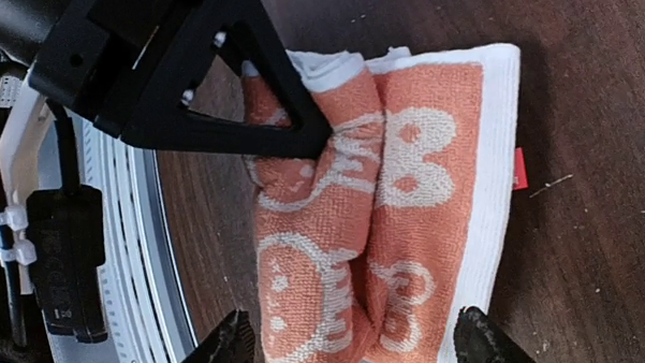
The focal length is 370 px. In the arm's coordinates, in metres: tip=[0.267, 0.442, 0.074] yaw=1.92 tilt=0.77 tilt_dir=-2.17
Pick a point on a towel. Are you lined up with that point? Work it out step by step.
Towel: pixel (380, 233)
Spot straight below the gripper: (407, 297)
Offset right in the image: about -0.010 m
Offset up in the image: about 0.025 m
Image right, in the arm's axes = (cos(yaw), sin(yaw)) = (cos(1.92), sin(1.92)) = (-0.342, 0.940)
Image up, in the arm's axes = (-sin(yaw), cos(yaw)) = (-0.940, -0.342)
Move = offset right * image right + offset up * image up = -0.010 * (-0.342, 0.940) + 0.025 * (-0.940, -0.342) = (-0.020, -0.018) m
Goal = tip + move = (0.267, 0.442) + (-0.020, -0.018) = (0.247, 0.424) m
Distance to move = sqrt((-0.020)^2 + (-0.018)^2) = 0.027 m
Lined up (within 0.02 m)? 0.027 >= 0.02, so no
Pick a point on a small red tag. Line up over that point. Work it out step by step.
Small red tag: pixel (521, 184)
Spot straight below the gripper: (407, 297)
Offset right in the image: about 0.042 m
Offset up in the image: about 0.040 m
Image right, in the arm's axes = (cos(yaw), sin(yaw)) = (cos(1.92), sin(1.92)) = (-0.342, 0.940)
Image up, in the arm's axes = (-sin(yaw), cos(yaw)) = (-0.940, -0.342)
Move = offset right * image right + offset up * image up = 0.042 * (-0.342, 0.940) + 0.040 * (-0.940, -0.342) = (-0.052, 0.026) m
Goal = tip + move = (0.267, 0.442) + (-0.052, 0.026) = (0.215, 0.468) m
Distance to move = sqrt((-0.052)^2 + 0.026^2) = 0.058 m
Lined up before the move (within 0.02 m)? 0.058 >= 0.02, so no
